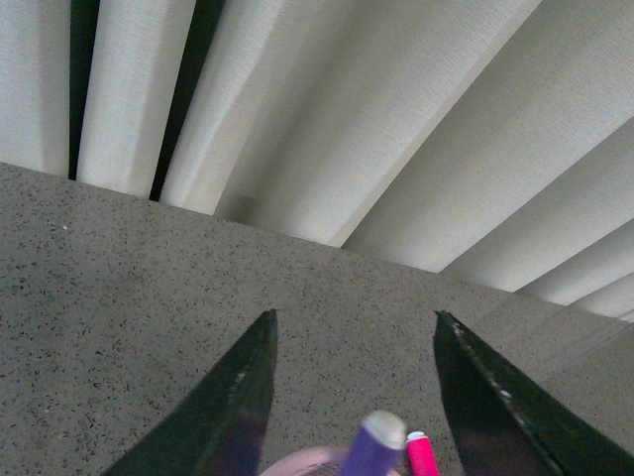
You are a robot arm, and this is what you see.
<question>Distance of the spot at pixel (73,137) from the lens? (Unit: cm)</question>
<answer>About 28.3 centimetres.</answer>
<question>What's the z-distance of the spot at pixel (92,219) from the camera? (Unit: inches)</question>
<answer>About 10.6 inches.</answer>
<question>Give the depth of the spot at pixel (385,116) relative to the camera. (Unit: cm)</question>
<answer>About 28.5 centimetres.</answer>
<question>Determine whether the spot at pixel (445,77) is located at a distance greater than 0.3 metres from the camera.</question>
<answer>No.</answer>
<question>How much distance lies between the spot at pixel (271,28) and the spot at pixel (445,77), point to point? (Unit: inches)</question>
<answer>About 4.5 inches.</answer>
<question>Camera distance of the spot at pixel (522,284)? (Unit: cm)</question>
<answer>About 49.0 centimetres.</answer>
